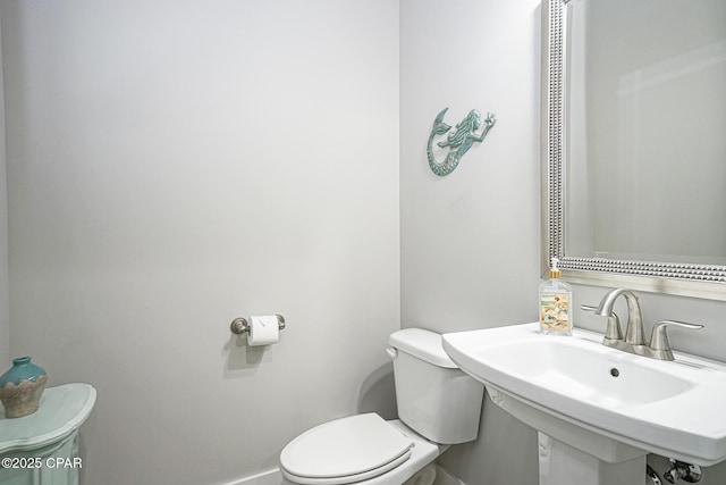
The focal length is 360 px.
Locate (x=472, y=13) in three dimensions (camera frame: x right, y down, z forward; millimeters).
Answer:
(439, -920, 1462)

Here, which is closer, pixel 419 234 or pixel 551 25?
pixel 551 25

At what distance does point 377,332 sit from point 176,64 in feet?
4.96

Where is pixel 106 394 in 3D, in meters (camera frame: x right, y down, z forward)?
(-0.97, 0.57, 1.37)

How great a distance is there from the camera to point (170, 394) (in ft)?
4.81

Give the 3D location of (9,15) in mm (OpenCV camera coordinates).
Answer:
(-1197, -769, 1234)

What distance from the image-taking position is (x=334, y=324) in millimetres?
1792

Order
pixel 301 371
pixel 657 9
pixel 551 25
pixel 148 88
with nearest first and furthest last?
pixel 657 9
pixel 551 25
pixel 148 88
pixel 301 371

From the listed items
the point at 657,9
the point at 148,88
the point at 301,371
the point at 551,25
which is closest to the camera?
the point at 657,9

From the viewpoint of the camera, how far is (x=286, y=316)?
1.68 meters

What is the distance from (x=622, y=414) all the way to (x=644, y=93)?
2.81 ft

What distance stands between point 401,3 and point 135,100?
1384 mm

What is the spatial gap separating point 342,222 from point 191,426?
3.58 ft

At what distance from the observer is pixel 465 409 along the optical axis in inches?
54.3

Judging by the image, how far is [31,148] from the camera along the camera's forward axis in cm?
126

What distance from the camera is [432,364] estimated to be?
1358 millimetres

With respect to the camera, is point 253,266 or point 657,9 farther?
point 253,266

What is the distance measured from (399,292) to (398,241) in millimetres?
276

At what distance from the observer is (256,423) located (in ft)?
5.31

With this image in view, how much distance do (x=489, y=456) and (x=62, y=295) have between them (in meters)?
1.69

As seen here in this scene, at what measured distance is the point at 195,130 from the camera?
1501 mm

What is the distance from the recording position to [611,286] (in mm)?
1005

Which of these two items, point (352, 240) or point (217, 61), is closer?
point (217, 61)
